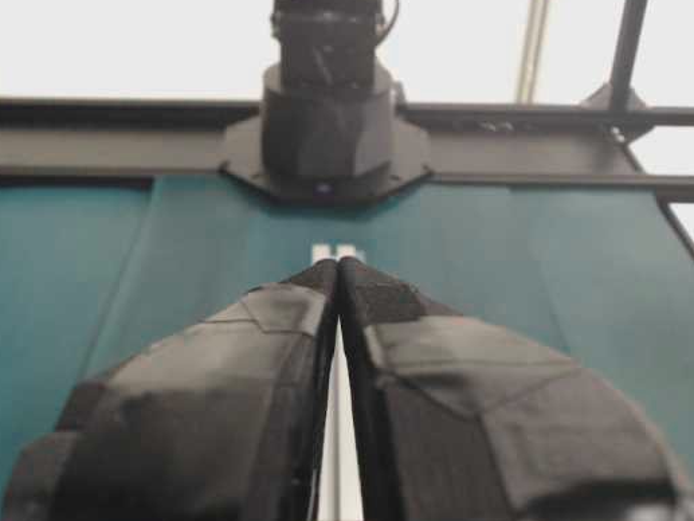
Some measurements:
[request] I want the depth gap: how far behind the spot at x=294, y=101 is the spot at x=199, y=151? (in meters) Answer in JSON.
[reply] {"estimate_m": 0.127}
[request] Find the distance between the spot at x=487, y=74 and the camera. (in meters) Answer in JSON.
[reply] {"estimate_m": 1.316}
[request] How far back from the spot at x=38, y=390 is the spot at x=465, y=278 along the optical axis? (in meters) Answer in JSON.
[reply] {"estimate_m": 0.108}
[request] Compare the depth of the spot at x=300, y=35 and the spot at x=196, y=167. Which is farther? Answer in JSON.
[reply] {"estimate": "spot at x=196, y=167"}
